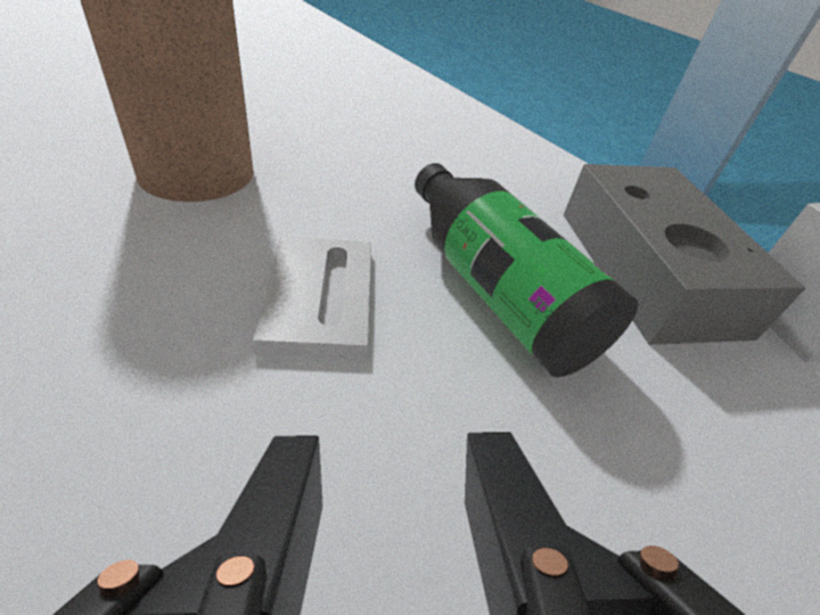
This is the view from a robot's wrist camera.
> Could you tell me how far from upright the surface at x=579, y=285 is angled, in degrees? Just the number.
72
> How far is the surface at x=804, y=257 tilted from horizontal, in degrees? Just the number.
90
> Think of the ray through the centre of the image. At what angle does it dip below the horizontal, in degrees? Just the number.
44
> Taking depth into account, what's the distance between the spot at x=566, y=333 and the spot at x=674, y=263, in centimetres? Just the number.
11.1
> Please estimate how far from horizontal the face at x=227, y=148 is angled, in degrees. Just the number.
90
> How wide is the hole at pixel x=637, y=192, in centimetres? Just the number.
2.0
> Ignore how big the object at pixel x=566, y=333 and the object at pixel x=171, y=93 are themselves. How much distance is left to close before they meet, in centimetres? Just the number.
14.2
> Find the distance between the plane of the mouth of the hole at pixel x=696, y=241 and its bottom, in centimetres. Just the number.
1.1
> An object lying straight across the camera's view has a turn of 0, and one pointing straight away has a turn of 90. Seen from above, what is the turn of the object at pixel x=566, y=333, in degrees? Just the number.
61
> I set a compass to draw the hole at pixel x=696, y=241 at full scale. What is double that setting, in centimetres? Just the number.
4.4
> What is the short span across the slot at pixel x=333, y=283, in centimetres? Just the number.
1.5
